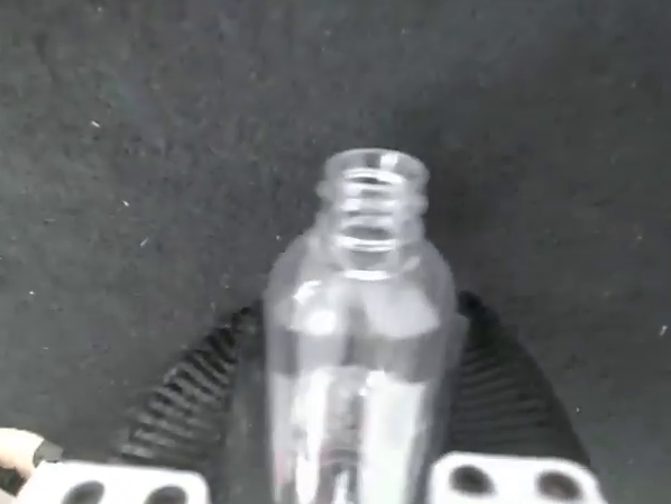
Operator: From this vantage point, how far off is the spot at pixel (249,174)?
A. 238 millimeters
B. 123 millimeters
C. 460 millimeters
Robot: B.
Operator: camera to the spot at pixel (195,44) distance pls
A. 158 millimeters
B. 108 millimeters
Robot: B.
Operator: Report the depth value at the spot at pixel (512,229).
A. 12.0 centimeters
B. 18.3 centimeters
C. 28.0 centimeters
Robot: A.
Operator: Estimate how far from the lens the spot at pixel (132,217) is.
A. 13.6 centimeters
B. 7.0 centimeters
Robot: A.
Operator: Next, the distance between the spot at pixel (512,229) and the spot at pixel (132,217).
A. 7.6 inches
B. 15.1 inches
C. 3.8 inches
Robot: C.
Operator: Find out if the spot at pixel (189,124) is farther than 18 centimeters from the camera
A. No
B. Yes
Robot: A.
